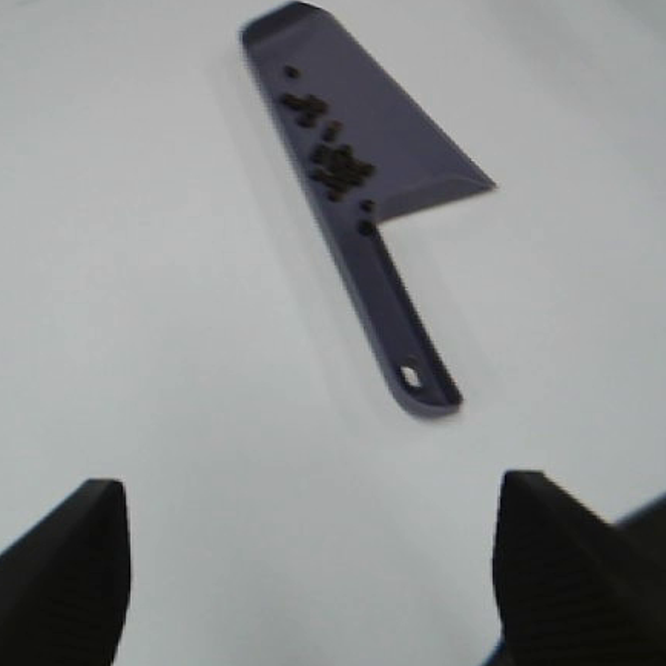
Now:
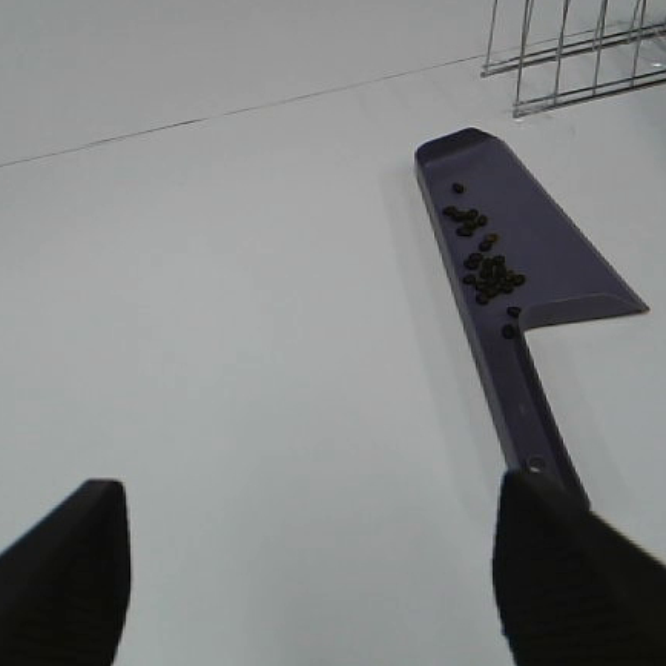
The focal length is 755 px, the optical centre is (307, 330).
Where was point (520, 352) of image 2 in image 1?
[378, 248]
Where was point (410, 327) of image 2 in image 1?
[262, 236]
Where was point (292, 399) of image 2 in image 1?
[147, 334]
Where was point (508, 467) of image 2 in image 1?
[381, 372]
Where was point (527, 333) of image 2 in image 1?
[381, 227]
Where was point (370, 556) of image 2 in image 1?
[254, 489]
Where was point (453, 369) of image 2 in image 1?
[313, 276]
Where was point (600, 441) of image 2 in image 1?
[466, 330]
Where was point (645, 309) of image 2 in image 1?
[493, 186]
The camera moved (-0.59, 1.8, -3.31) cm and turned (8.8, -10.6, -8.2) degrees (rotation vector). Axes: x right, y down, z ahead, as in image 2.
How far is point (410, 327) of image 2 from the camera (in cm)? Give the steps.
In image 1: (262, 236)
Lens distortion: small
Corrected for the turn = (262, 236) rotated by (-8.8, 10.6, 8.2) degrees = (407, 357)
Shift in y = 357 - 327 = 30 px
Pixels from centre = 357 - 330 = 27 px
Depth = (focal length * move down - pixels from centre * move ahead) / shift = (755 * 1.8 - 27 * (-3.31)) / 30 = (1359 - (-89.37)) / 30 = 1448.37 / 30 = 48.3 cm
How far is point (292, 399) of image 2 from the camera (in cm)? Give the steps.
In image 1: (147, 334)
Lens distortion: small
Corrected for the turn = (147, 334) rotated by (-8.8, 10.6, 8.2) degrees = (281, 437)
Shift in y = 437 - 399 = 38 px
Pixels from centre = 437 - 330 = 107 px
Depth = (focal length * move down - pixels from centre * move ahead) / shift = (755 * 1.8 - 107 * (-3.31)) / 38 = (1359 - (-354.17)) / 38 = 1713.17 / 38 = 45.1 cm
